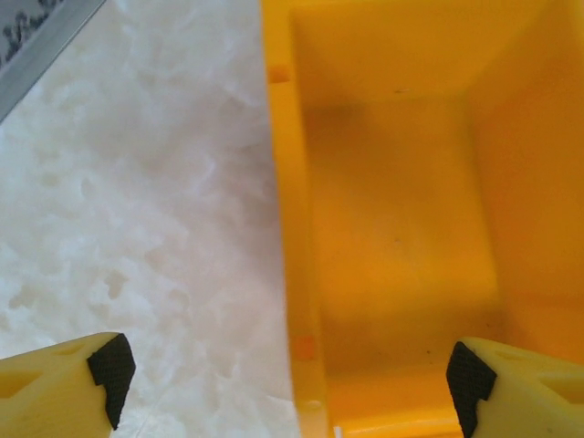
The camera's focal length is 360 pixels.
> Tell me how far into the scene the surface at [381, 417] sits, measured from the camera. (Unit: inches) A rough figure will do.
5 in or so.
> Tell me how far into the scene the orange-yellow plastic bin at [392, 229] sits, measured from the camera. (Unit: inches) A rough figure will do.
7 in or so.
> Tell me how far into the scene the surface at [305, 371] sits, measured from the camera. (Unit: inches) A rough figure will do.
4 in or so.
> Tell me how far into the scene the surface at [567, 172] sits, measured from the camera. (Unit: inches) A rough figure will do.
5 in or so.
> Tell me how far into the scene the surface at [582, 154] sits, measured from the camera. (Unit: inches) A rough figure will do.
5 in or so.
